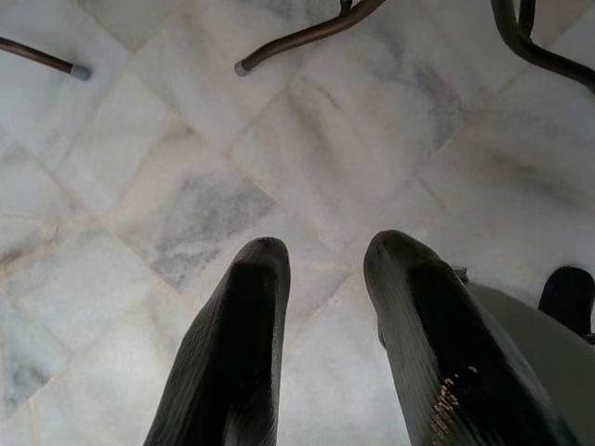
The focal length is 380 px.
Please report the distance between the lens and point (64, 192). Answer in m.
Point (64, 192) sits about 0.745 m away.
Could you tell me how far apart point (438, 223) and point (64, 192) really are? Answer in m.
Best guess: 0.704 m.
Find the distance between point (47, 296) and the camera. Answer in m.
Its depth is about 0.739 m.
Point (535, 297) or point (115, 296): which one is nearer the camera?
Point (535, 297), it seems.
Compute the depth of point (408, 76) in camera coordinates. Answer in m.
Maybe 0.666 m.
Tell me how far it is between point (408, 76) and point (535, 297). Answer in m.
About 0.428 m, straight-line.
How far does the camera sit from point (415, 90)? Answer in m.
It's roughly 0.664 m from the lens.
